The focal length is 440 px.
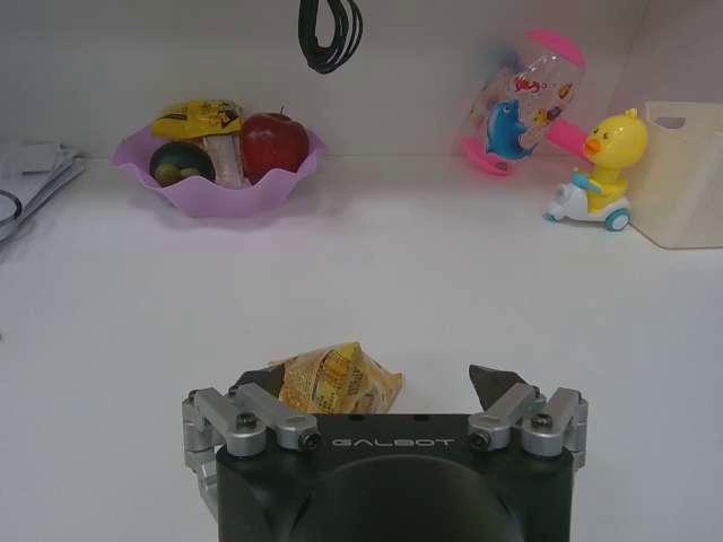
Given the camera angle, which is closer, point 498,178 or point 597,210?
point 597,210

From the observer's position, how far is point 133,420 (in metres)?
0.26

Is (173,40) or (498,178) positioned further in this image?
(498,178)

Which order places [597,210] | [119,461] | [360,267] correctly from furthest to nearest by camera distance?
1. [597,210]
2. [360,267]
3. [119,461]

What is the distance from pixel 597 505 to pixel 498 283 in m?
0.19

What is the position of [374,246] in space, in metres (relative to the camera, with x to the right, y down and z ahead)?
(0.018, -0.027, 0.424)

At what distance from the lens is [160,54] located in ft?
1.67

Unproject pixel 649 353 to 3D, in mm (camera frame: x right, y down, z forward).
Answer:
(219, 59, 329)

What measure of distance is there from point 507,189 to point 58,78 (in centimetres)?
54.4

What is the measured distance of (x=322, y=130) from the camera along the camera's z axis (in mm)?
592

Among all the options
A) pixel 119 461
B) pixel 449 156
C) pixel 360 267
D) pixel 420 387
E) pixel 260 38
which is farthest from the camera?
pixel 449 156

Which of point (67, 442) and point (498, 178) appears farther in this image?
point (498, 178)

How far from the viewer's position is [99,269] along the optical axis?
1.218ft

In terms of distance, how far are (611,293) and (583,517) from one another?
0.22 meters

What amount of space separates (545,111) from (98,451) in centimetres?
53.4

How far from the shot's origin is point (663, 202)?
1.463ft

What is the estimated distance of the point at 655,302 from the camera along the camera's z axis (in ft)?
1.25

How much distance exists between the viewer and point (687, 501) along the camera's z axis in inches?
9.40

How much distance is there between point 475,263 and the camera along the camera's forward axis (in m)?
0.41

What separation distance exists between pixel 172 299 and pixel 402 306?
0.18 meters

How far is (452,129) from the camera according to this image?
2.024ft

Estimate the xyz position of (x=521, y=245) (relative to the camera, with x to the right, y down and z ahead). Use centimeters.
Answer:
(16.5, -2.9, 44.1)

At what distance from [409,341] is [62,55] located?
0.50m
